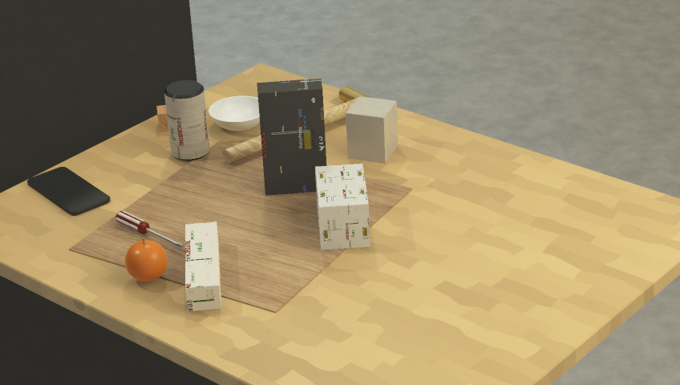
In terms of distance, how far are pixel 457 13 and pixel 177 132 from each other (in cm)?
290.9

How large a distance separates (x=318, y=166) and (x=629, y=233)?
1.634 feet

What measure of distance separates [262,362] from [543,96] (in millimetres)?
2811

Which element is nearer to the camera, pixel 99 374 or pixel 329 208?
pixel 329 208

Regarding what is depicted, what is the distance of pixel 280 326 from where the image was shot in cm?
215.6

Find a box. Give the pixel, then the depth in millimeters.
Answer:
[202, 267], 2220 millimeters

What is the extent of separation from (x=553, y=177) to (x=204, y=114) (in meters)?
0.58

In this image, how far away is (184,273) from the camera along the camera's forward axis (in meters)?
2.28

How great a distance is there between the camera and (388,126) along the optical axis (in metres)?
2.55

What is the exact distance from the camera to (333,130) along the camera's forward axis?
267.9 cm

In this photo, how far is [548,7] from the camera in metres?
5.36

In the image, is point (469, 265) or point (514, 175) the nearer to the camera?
point (469, 265)

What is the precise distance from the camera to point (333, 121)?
8.819 ft

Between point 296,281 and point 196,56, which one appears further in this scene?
point 196,56

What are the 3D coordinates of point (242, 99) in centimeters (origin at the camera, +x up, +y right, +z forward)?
(16.4, -17.3, 274.1)

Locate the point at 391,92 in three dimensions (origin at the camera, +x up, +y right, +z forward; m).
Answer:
(0.311, 0.161, 4.816)

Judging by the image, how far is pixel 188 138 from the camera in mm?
2573

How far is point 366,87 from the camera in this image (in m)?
4.86
